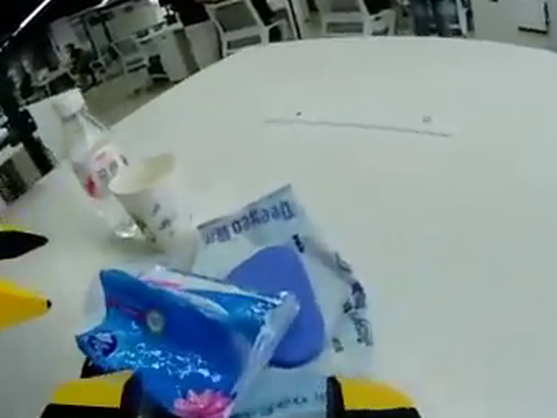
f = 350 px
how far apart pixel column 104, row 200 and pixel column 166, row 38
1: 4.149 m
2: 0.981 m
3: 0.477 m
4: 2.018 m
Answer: 1
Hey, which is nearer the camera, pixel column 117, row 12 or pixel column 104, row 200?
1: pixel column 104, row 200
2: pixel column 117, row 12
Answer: 1
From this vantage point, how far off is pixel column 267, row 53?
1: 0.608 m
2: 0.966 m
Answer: 2
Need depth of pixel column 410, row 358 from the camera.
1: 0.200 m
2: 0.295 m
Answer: 1
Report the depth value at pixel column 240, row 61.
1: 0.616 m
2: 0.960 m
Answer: 2
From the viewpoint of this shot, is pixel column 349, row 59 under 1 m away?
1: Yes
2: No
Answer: 1
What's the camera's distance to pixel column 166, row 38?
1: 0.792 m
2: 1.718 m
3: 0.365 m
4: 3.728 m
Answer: 4
